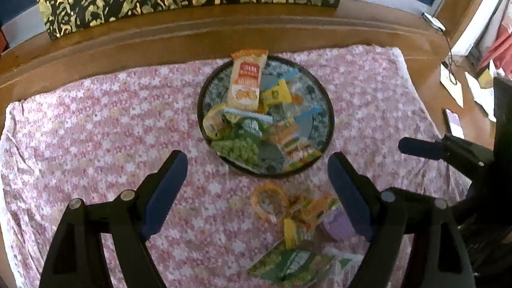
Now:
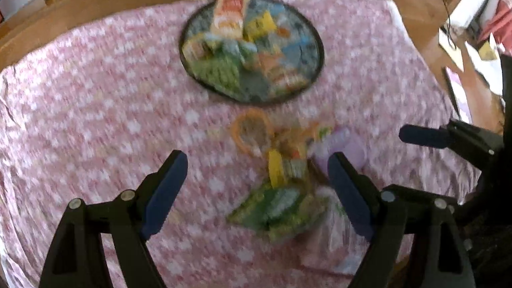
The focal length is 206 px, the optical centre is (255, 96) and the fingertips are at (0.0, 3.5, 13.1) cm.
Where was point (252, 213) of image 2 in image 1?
[269, 269]
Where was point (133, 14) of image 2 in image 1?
[147, 72]
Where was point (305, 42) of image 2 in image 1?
[317, 109]
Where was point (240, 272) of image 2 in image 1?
out of view
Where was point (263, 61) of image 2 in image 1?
[278, 133]
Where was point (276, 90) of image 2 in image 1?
[291, 163]
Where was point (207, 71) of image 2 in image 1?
[229, 149]
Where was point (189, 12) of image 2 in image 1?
[204, 74]
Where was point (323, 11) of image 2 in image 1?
[333, 69]
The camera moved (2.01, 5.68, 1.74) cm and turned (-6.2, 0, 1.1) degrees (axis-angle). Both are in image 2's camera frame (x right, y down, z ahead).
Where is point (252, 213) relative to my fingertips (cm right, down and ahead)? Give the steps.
In image 1: (269, 269)
Lens distortion: too large to triangulate
Estimated depth ≈ 14.0 cm
Right of the camera ≈ -0.3 cm
Down from the camera ≈ 9.0 cm
Offset = (right, down, depth) - fingertips = (-0.3, 9.0, 14.0) - (0.0, 3.5, 13.1) = (-0.3, 5.5, 0.9) cm
Between the fingers? no
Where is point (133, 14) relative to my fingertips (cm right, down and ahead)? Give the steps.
In image 1: (147, 72)
Lens distortion: too large to triangulate
Estimated depth ≈ 23.8 cm
Right of the camera ≈ -17.4 cm
Down from the camera ≈ -11.6 cm
Offset = (right, down, depth) - fingertips = (-17.4, -11.6, 23.8) - (0.0, 3.5, 13.1) = (-17.4, -15.1, 10.7) cm
Between the fingers? no
